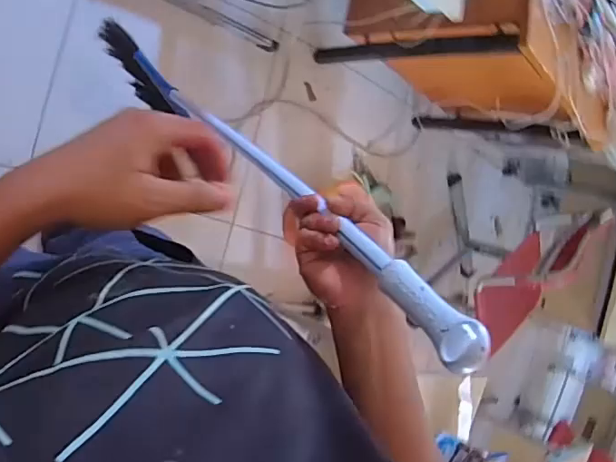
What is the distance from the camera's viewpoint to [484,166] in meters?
2.37

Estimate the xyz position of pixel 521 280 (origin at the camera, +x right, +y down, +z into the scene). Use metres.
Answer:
(0.670, 0.130, 1.629)

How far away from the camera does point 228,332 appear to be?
0.981 feet

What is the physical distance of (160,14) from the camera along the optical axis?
1330 millimetres

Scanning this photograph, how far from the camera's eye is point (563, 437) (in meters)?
2.72

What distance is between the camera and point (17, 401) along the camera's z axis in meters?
0.21

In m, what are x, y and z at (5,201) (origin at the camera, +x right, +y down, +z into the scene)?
(-0.167, -0.020, 0.280)

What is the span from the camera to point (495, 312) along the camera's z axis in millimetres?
1652

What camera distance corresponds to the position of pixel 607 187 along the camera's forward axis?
2401 millimetres

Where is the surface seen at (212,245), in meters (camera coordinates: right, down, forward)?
(-0.274, 0.042, 1.577)

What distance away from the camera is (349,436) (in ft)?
0.88

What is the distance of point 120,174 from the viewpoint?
31.2 cm
